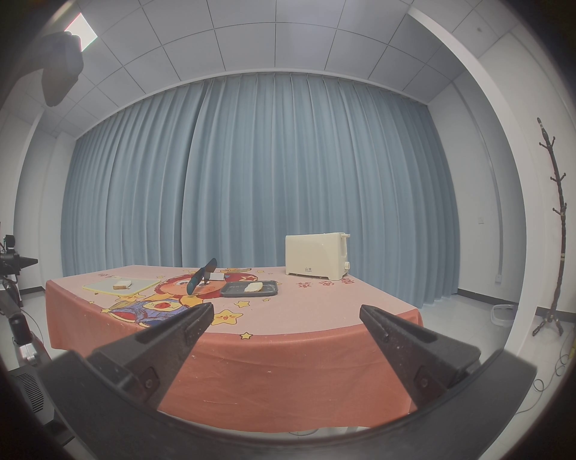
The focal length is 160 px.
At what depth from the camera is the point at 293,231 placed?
1.300 meters

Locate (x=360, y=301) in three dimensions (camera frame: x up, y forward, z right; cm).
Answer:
(-16.3, 31.8, 16.3)

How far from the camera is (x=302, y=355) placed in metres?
0.194

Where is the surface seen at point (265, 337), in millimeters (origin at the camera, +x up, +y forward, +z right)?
(-165, 209, -35)

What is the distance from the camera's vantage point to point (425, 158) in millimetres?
1403

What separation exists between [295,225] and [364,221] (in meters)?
0.645

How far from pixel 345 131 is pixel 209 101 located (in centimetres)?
150.7

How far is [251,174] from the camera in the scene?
128.6 cm

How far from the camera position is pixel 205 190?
4.089 feet

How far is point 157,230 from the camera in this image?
1226 mm

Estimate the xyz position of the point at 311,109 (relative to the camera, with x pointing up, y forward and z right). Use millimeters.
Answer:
(1259, 1371, 247)

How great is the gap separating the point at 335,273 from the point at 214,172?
1.312 meters

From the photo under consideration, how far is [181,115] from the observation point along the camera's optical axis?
1278mm

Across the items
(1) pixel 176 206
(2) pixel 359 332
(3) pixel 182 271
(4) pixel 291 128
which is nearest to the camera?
(2) pixel 359 332

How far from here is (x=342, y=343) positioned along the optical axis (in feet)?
0.658

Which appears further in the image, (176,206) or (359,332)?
(176,206)

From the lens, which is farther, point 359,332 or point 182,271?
point 182,271

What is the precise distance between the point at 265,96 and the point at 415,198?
1956 mm

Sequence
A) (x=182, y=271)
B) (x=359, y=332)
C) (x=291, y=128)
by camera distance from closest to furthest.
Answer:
1. (x=359, y=332)
2. (x=182, y=271)
3. (x=291, y=128)

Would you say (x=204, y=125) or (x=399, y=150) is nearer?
(x=204, y=125)

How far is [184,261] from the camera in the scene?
46.56 inches

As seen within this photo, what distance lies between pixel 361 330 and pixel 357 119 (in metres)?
1.919

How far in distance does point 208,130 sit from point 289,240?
1.474 m
